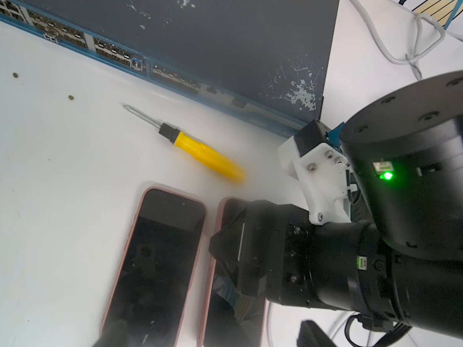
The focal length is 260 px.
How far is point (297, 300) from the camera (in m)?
0.18
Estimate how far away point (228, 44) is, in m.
0.31
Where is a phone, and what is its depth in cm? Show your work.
Location: (162, 250)
Edge pixels: (121, 263), (190, 283)
Apparent size = sqrt((190 - 121)^2 + (283 - 263)^2) = 72 px
Actual size ≈ 7.1 cm
Distance from the camera = focal length * actual size / apparent size = 260 * 7.1 / 72 = 25.6 cm
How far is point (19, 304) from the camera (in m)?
0.24
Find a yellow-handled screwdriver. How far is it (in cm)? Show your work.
Location: (203, 153)
Edge pixels: (124, 103), (244, 179)
Apparent size = sqrt((244 - 124)^2 + (179 - 103)^2) = 142 px
Actual size ≈ 16.4 cm
Distance from the camera = focal length * actual size / apparent size = 260 * 16.4 / 142 = 30.0 cm
